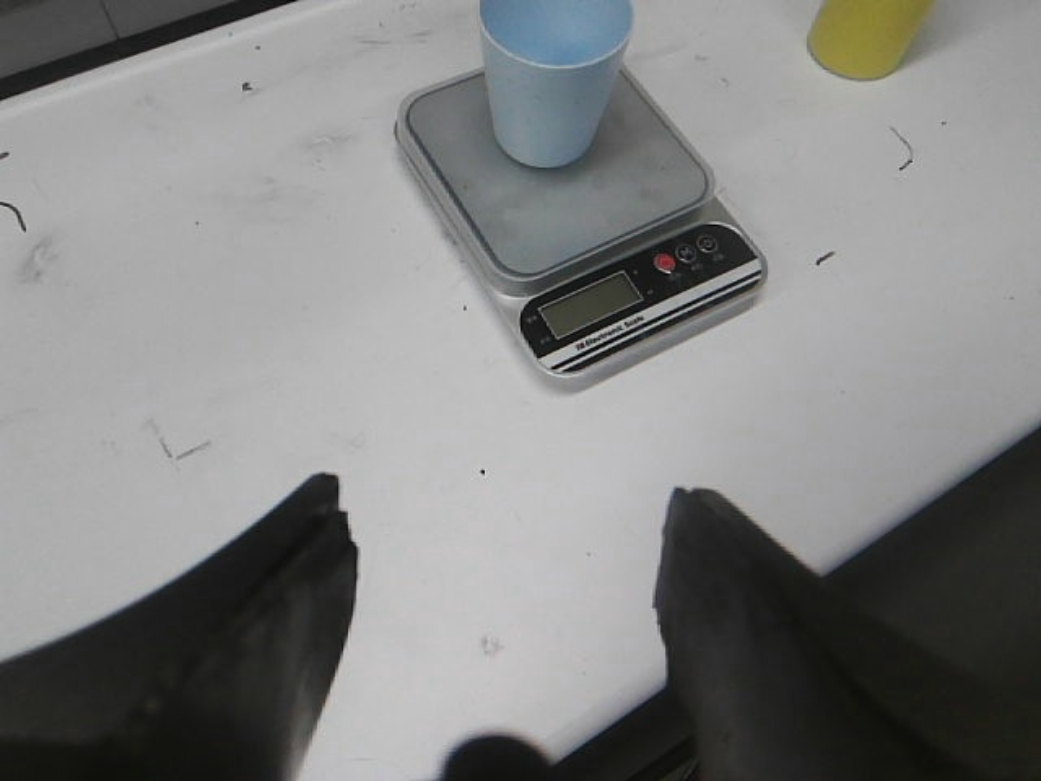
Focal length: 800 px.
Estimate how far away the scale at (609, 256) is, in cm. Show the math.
Physical size ≈ 14.3 cm
Edge pixels: (472, 266), (681, 138)
Size in pixels = √((681 - 472)² + (266 - 138)²) = 245 px
Distance = focal length · physical size / size in pixels = 800 · 14.3 / 245 = 46.7 cm
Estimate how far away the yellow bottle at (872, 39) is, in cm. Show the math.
Physical size ≈ 6.4 cm
Edge pixels: (809, 39), (911, 39)
Size in pixels = 911 - 809 = 102 px
Distance = focal length · physical size / size in pixels = 800 · 6.4 / 102 = 50.2 cm
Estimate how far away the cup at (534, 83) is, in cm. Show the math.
Physical size ≈ 6.2 cm
Edge pixels: (487, 83), (612, 83)
Size in pixels = 612 - 487 = 125 px
Distance = focal length · physical size / size in pixels = 800 · 6.2 / 125 = 39.7 cm
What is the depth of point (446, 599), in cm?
36.7
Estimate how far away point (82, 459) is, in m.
0.391
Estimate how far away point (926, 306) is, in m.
0.458
